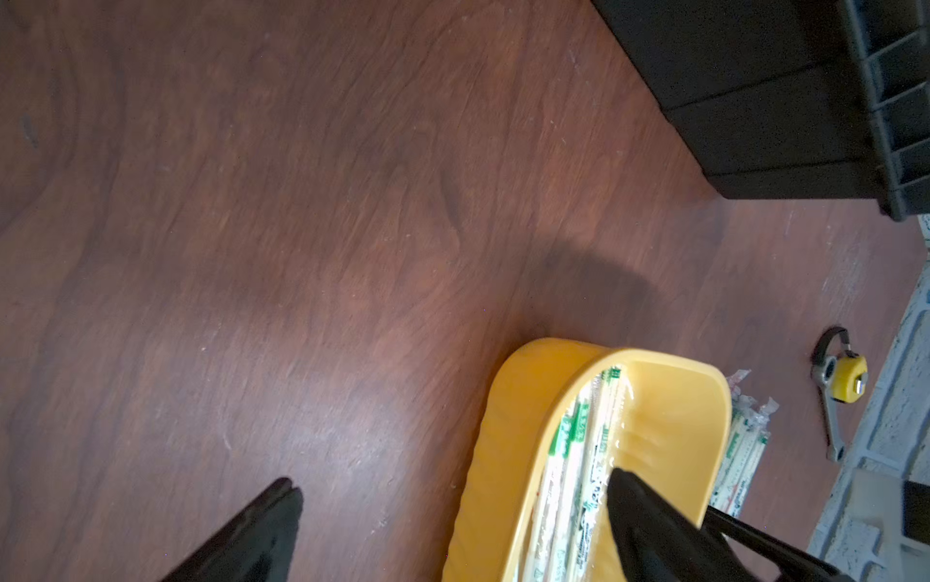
[request] What's the horizontal offset of the shallow yellow plastic storage box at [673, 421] from the tool tip in this view in mm?
[reply] right by 154 mm
[request] Estimate the distance from the camera to the shallow yellow plastic storage box. In mm, please.
[reply] 234 mm
